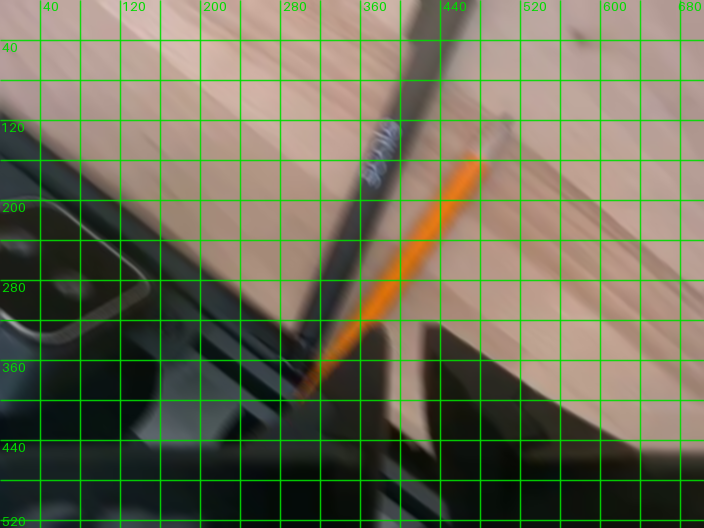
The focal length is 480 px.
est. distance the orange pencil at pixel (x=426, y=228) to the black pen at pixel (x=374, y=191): 18 millimeters
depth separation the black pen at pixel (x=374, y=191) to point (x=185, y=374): 23 millimeters
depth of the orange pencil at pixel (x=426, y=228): 137 millimeters
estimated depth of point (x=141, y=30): 137 millimeters
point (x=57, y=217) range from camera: 136 millimeters
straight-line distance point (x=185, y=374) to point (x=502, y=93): 131 millimeters
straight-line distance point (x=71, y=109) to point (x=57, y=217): 36 millimeters
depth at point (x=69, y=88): 144 millimeters
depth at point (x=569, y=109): 128 millimeters
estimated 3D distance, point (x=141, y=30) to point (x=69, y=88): 30 millimeters
